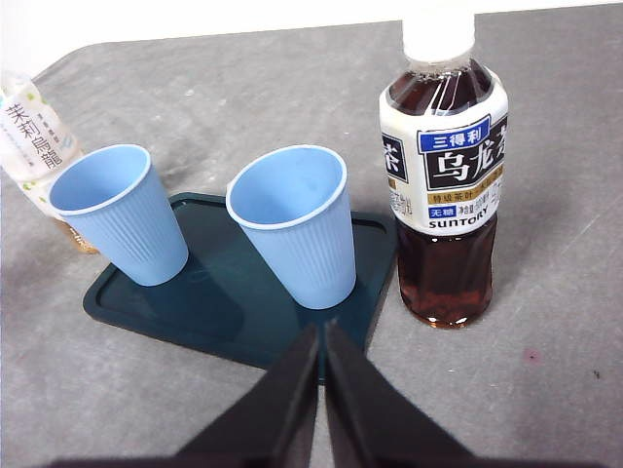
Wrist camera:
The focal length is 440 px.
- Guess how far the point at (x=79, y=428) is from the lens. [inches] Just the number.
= 12.7
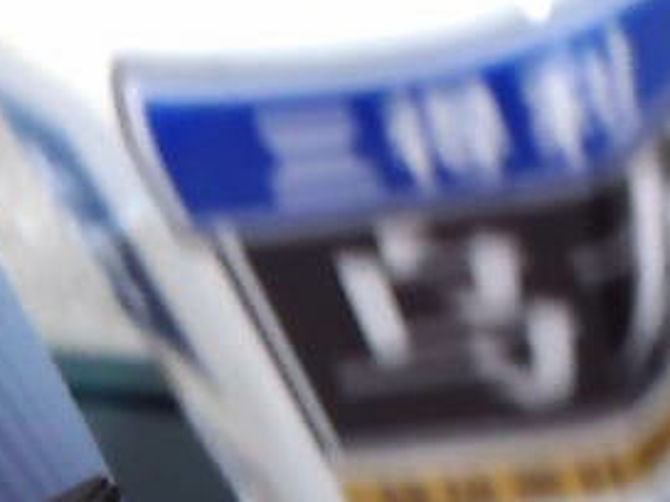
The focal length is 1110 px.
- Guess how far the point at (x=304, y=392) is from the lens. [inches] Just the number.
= 3.0
